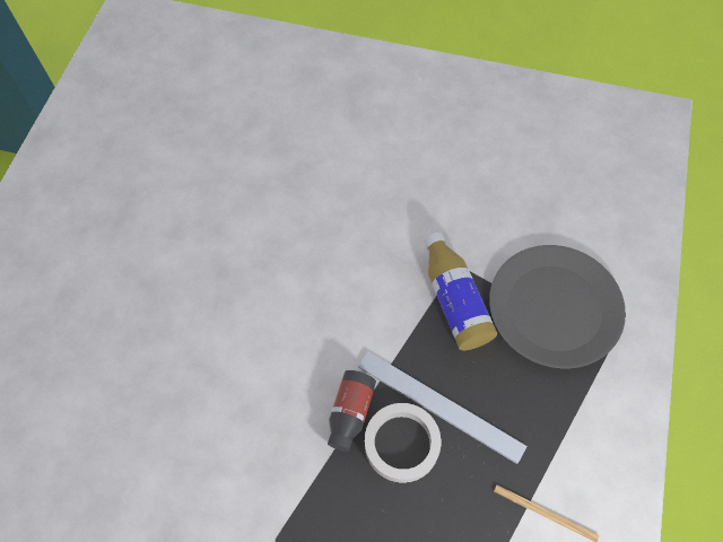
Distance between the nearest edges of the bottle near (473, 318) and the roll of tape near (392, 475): 10 centimetres
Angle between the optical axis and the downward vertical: 26°
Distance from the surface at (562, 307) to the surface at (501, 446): 23 centimetres
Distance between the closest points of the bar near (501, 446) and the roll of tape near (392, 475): 1 centimetre
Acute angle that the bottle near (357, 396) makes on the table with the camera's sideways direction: 73°
